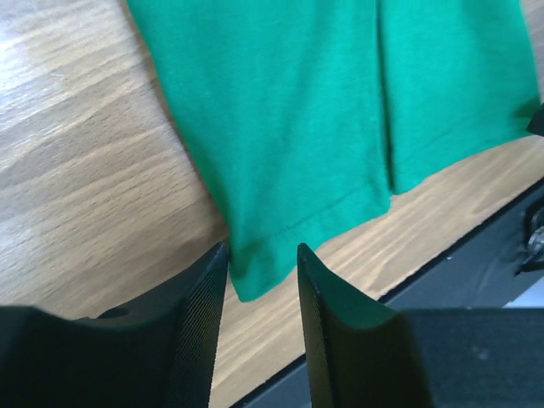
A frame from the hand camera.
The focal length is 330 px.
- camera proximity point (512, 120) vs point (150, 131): Point (150, 131).
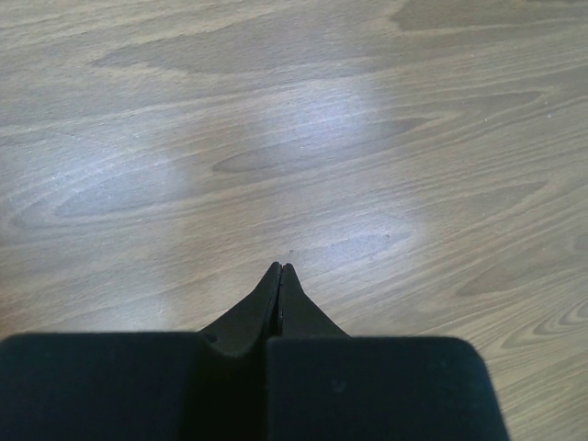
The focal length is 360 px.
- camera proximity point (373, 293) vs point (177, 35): Point (177, 35).
